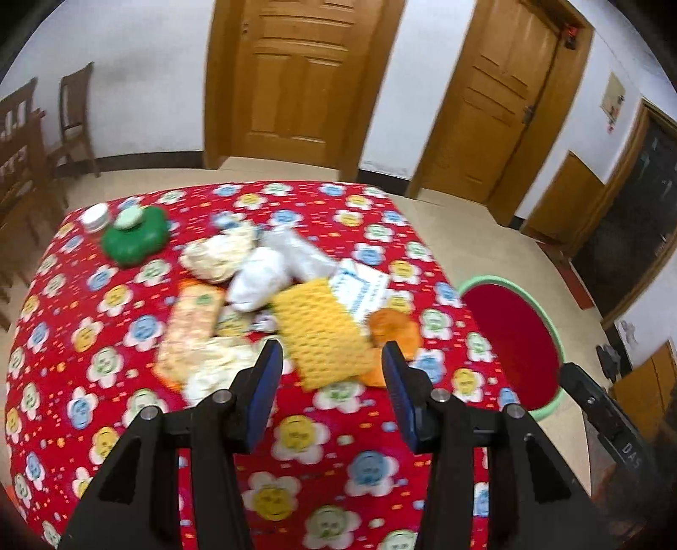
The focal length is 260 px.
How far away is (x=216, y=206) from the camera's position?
1.018 feet

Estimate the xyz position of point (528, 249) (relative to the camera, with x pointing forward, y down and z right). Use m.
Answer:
(1.679, -0.247, 1.563)

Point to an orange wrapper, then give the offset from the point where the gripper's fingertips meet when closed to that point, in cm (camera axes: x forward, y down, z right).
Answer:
(393,330), offset (7.4, 0.6, 4.7)

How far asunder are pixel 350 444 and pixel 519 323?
0.397 meters

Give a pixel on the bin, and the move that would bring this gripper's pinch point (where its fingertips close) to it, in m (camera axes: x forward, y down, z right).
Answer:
(516, 339), offset (0.269, 0.078, 0.342)

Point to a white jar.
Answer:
(96, 217)

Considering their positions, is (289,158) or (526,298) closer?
(526,298)

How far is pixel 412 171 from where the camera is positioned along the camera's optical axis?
4.945 feet

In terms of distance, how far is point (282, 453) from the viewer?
5.86 inches

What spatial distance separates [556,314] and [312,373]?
1805 mm

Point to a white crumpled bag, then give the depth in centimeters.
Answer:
[262, 279], 19.4 centimeters

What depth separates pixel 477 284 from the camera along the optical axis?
1.215 feet

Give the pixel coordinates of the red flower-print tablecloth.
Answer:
(127, 423)

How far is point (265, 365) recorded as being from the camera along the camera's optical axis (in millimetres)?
96

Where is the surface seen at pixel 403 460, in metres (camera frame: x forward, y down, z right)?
(0.159, 0.137, 0.051)

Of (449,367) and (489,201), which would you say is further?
(489,201)

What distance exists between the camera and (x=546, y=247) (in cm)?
179.7

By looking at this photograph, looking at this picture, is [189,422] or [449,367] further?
[449,367]

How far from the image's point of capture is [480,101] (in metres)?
1.262

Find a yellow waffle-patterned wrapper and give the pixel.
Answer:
(321, 330)

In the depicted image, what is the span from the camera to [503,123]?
4.492 ft

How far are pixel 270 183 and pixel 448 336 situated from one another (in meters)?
0.324

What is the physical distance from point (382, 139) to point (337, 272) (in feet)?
4.545
